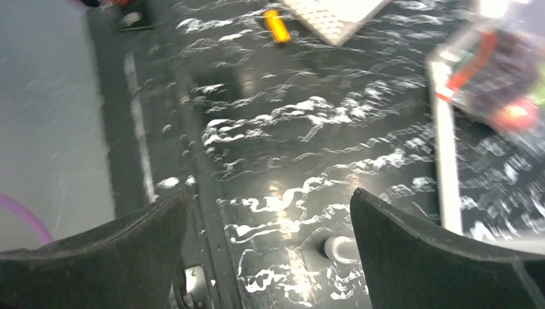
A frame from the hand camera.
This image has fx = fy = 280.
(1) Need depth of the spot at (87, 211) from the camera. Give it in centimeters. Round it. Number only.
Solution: 40
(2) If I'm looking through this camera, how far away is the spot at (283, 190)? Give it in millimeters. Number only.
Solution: 445
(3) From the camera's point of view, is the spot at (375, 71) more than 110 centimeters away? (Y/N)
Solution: N
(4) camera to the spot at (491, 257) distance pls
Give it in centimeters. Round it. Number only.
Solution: 6
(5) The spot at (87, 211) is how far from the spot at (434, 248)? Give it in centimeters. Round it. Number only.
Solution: 45
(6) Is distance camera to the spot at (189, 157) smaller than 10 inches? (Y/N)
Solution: N
